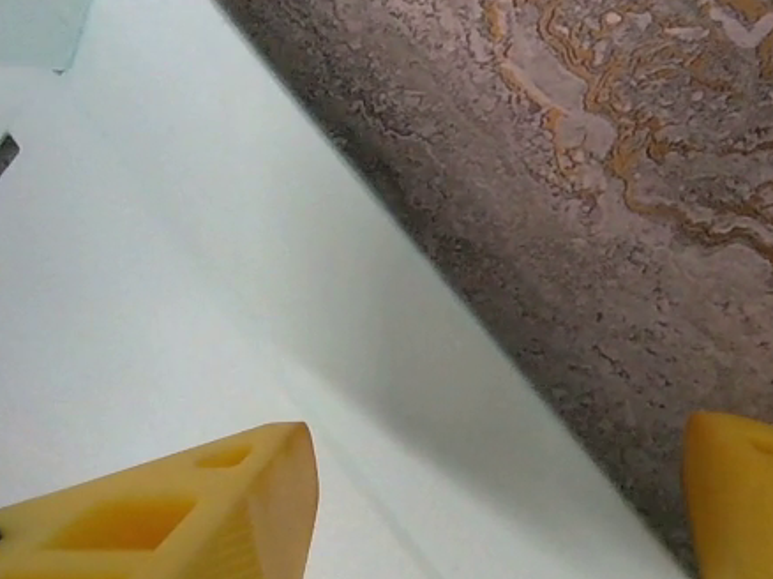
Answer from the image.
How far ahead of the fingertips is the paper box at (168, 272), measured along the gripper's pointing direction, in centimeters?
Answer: 3.7cm
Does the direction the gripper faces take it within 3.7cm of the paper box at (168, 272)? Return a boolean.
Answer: False
